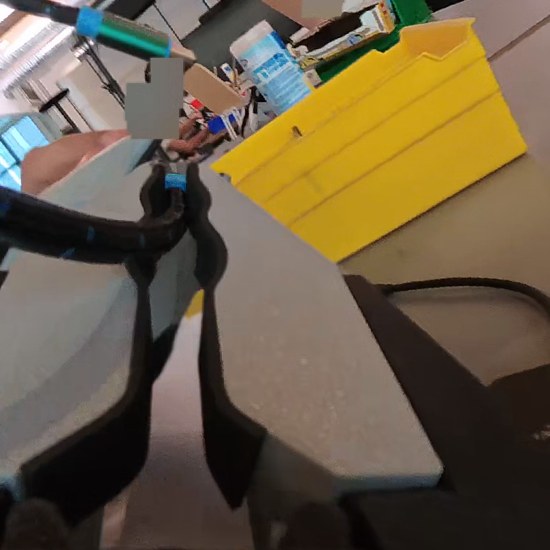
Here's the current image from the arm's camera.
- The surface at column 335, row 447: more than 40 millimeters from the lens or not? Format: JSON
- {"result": true}
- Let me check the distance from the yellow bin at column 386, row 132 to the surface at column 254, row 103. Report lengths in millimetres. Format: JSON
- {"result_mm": 1254}
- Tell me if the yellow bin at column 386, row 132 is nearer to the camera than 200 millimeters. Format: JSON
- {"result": false}
